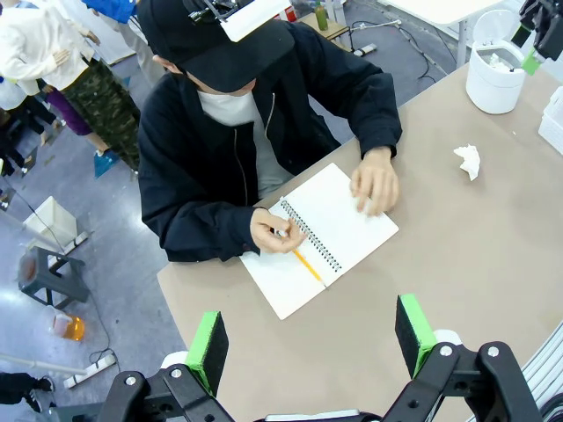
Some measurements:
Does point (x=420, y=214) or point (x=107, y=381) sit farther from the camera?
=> Point (x=107, y=381) lies farther out.
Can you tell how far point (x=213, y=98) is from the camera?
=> Its depth is about 2.0 feet.
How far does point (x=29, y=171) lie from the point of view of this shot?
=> I'd say 9.1 feet.
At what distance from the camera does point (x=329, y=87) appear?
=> Around 2.2 feet.
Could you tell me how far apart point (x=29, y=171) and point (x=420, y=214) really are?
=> Roughly 12.5 feet.
